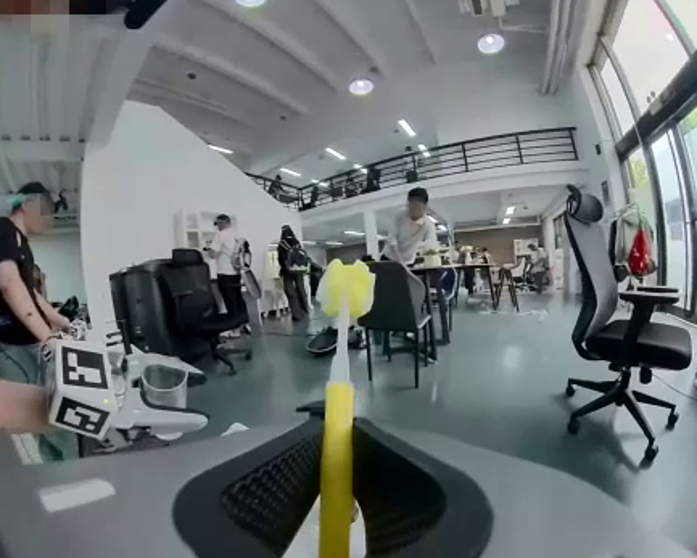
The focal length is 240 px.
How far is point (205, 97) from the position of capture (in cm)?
522.0

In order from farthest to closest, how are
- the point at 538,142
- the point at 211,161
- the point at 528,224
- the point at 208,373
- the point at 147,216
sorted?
the point at 528,224 → the point at 538,142 → the point at 211,161 → the point at 147,216 → the point at 208,373

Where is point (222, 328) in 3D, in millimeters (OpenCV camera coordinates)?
(-1029, 398, 1821)

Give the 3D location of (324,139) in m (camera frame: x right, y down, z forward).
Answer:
(-0.703, -4.244, 6.857)

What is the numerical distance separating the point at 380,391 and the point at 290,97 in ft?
25.528

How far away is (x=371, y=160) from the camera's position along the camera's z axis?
7418mm

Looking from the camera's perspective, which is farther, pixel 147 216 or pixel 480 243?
pixel 480 243

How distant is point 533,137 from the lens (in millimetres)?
4184

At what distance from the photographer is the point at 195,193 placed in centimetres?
336.2

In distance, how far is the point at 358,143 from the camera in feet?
23.442

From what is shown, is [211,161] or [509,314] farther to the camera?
[211,161]

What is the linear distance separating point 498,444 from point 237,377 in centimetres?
180.8

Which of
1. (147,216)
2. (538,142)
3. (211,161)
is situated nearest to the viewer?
(147,216)

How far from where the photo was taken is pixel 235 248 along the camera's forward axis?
2864 mm

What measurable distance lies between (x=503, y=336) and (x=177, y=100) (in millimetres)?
8620

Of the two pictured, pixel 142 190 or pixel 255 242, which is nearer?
pixel 142 190

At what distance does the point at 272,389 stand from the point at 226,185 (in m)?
3.761

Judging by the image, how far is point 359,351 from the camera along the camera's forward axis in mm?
2207

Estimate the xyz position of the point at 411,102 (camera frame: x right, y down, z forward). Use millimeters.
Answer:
(1605, -4538, 5452)

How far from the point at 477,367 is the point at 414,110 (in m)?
6.339

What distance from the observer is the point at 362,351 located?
2.200 metres

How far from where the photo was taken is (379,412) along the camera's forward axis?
3.960ft

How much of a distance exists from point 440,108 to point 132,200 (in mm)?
6447
